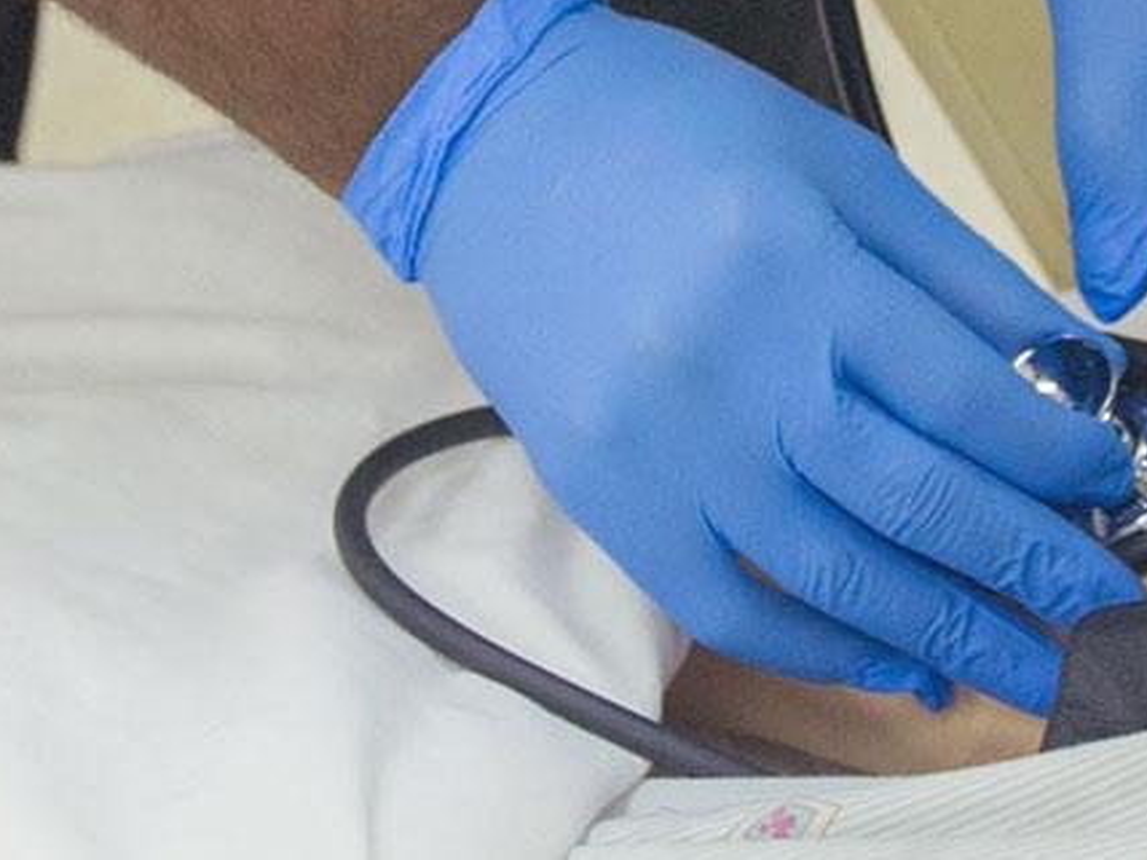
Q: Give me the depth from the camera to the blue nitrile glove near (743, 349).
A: 83.5 centimeters.
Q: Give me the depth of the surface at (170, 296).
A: 98.5 centimeters.
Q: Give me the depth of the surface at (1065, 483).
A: 85.9 centimeters.
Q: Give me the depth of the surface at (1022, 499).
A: 84.7 centimeters.
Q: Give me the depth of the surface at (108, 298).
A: 98.6 centimeters.
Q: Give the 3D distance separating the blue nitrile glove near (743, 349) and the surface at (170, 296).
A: 21.2 centimeters.
